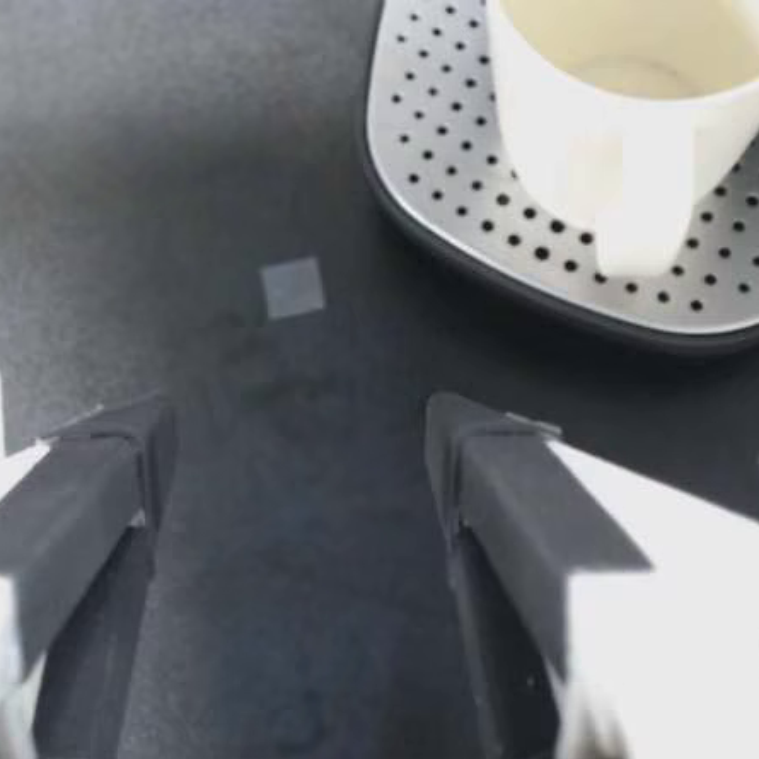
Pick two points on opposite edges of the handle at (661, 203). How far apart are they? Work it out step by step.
Actual size ≈ 1.6 cm
Endpoints: (620, 193), (691, 210)
Size in the image = √((691 − 620)² + (210 − 193)²) = 73 px
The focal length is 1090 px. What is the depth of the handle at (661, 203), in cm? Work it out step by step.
Distance = focal length × actual size / size in the image = 1090 × 1.6 / 73 = 23.9 cm
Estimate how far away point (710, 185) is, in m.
0.292
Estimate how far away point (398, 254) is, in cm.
36.4
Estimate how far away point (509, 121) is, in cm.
28.9
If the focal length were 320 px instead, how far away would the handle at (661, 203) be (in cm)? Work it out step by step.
Distance = focal length × actual size / size in the image = 320 × 1.6 / 73 = 7.0 cm
